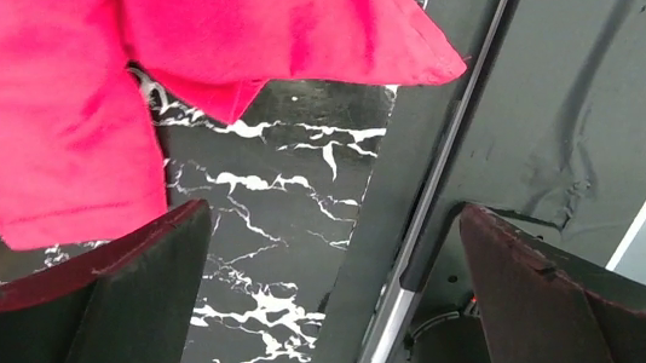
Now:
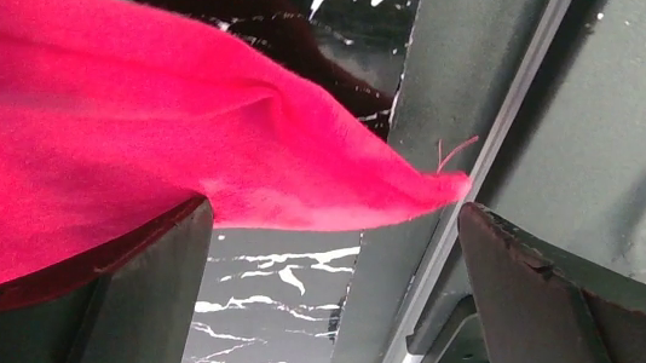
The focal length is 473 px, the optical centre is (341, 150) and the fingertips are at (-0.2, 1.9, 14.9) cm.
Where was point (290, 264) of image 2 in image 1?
[333, 139]
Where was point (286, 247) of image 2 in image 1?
[336, 117]
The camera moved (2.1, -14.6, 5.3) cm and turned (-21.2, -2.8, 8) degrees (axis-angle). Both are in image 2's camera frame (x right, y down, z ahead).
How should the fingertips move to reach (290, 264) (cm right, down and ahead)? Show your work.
Match in image 1: (333, 139)
Lens distortion: small
Without the rotation = (333, 139) rotated by (21.2, 2.8, -8) degrees = (342, -46)
Shift in y = -46 - 264 = -310 px
Pixels from centre = -46 - 150 = -196 px
Depth = (focal length * move down - pixels from centre * move ahead) / shift = (473 * (-14.6) - (-196) * 5.3) / (-310) = (-6905.8 - (-1038.8)) / (-310) = -5867 / (-310) = 18.9 cm
Right of the camera = (x - centre x) * depth / focal length = (290 - 341) * 18.9 / 473 = -2.0 cm
Down from the camera = (y - centre y) * depth / focal length = (264 - 150) * 18.9 / 473 = 4.6 cm
From the fingertips = (right, down, depth) - fingertips = (-2.0, 4.6, 18.9) - (-0.2, 1.9, 14.9) = (-1.8, 2.7, 4.0) cm
Is that point where the fingertips would close? no
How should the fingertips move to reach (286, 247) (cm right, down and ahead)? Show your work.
Match in image 1: (336, 117)
Lens distortion: small
Without the rotation = (336, 117) rotated by (21.2, 2.8, -8) degrees = (342, -72)
Shift in y = -72 - 247 = -319 px
Pixels from centre = -72 - 150 = -222 px
Depth = (focal length * move down - pixels from centre * move ahead) / shift = (473 * (-14.6) - (-222) * 5.3) / (-319) = (-6905.8 - (-1176.6)) / (-319) = -5729.2 / (-319) = 18.0 cm
Right of the camera = (x - centre x) * depth / focal length = (286 - 341) * 18.0 / 473 = -2.1 cm
Down from the camera = (y - centre y) * depth / focal length = (247 - 150) * 18.0 / 473 = 3.7 cm
From the fingertips = (right, down, depth) - fingertips = (-2.1, 3.7, 18.0) - (-0.2, 1.9, 14.9) = (-1.9, 1.8, 3.1) cm
Is that point where the fingertips would close? no
